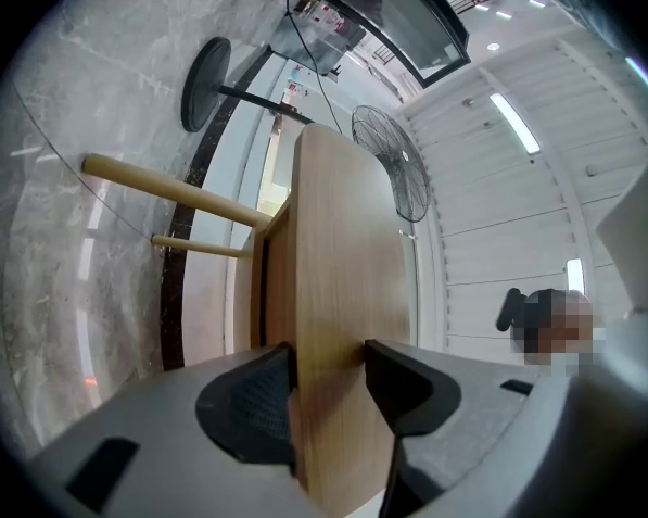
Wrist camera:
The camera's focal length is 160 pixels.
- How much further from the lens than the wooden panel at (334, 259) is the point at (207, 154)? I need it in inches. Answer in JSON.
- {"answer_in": 23.6}
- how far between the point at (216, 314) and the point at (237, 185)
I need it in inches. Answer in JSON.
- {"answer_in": 26.0}
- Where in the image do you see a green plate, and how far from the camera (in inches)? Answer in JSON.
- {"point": null, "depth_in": null}
